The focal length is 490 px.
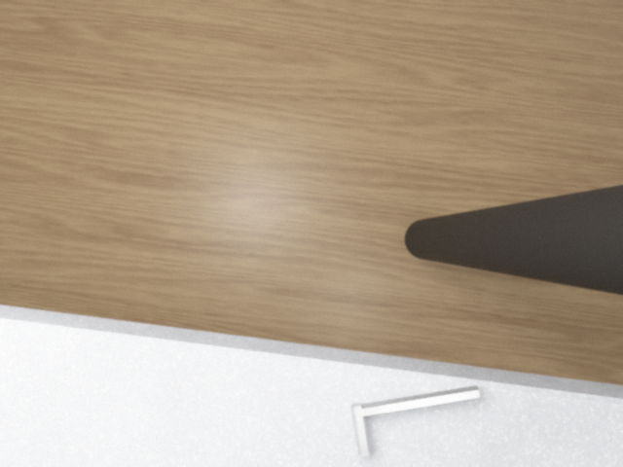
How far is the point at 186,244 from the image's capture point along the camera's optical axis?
108.9 cm

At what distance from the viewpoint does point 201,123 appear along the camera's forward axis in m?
1.092

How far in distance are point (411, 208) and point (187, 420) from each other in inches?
37.03

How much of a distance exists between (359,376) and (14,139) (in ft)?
3.758

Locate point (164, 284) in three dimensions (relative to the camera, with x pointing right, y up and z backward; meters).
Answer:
(-0.325, -0.113, -1.088)

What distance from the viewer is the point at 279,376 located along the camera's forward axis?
204 millimetres

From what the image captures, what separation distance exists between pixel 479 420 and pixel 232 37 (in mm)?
1057

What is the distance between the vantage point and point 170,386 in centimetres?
20.3

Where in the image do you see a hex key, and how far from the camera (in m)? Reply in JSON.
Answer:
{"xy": [400, 406], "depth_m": 0.199}

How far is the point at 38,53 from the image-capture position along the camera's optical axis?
109.1 cm

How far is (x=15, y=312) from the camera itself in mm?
219

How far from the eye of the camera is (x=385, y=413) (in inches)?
8.02

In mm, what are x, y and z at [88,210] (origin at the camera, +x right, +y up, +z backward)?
(-493, 51, -1088)

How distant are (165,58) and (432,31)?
0.596 meters

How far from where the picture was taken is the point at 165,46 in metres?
1.093

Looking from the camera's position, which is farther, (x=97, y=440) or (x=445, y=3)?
(x=445, y=3)

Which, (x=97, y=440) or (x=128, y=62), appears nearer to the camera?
(x=97, y=440)
